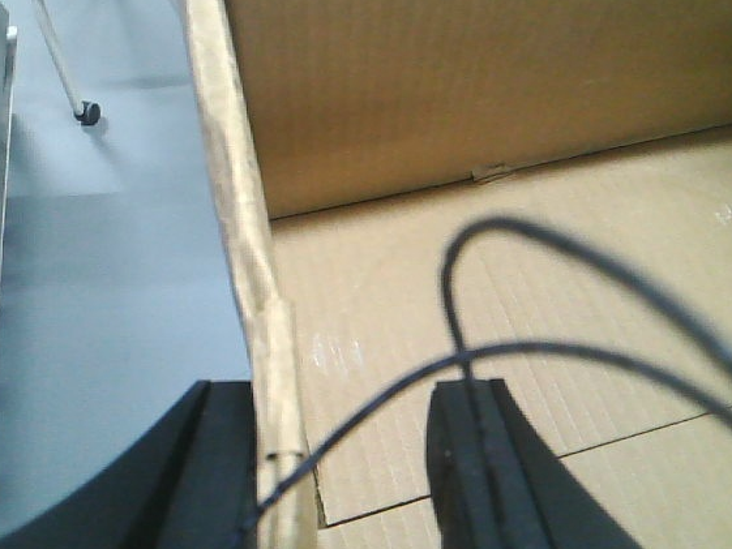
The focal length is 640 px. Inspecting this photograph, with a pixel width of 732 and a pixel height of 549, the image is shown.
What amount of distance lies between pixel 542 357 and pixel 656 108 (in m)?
0.156

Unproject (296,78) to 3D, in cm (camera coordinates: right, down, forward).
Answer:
(-3.0, -8.4, 27.2)

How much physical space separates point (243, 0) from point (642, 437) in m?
0.261

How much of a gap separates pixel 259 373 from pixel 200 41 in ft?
0.285

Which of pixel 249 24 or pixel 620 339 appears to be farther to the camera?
pixel 620 339

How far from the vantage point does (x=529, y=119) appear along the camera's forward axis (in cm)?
33.5

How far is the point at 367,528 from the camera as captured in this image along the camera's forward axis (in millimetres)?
283

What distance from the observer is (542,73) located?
306 millimetres

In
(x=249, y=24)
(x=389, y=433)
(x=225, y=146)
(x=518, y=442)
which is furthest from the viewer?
(x=389, y=433)

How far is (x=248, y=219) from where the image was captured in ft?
0.430

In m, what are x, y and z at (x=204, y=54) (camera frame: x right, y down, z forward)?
(-0.038, -0.052, 0.148)

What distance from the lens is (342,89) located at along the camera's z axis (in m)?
0.283

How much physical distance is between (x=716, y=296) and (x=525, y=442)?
0.310 m

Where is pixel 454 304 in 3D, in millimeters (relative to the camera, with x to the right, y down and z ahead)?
(46, 16, 339)

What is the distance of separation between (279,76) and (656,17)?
0.177 meters

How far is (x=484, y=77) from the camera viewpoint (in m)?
0.299

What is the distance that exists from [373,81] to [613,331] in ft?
0.585

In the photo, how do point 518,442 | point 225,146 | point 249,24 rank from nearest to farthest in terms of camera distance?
1. point 518,442
2. point 225,146
3. point 249,24

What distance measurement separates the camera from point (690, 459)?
31.1 cm

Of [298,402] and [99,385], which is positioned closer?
[298,402]

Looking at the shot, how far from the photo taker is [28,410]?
41.66 inches

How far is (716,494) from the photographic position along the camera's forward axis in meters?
0.304

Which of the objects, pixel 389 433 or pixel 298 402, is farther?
pixel 389 433
